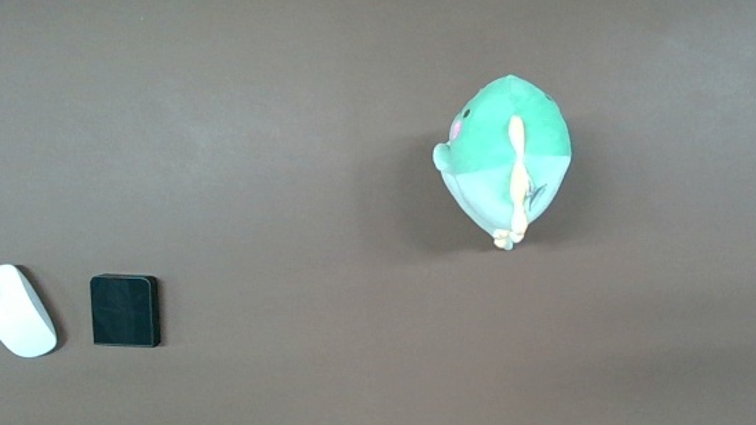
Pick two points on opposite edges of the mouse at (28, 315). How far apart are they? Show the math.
True span ≈ 9.2 cm
Edges: (28, 280), (28, 356)
Span in the image = 356 - 280 = 76 px
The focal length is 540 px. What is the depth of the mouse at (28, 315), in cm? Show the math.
Depth = focal length · true span / span in the image = 540 · 9.2 / 76 = 65.4 cm
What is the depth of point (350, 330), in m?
0.632
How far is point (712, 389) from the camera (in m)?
0.631
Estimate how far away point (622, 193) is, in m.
0.604
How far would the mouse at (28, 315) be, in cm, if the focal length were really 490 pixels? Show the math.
Depth = focal length · true span / span in the image = 490 · 9.2 / 76 = 59.3 cm
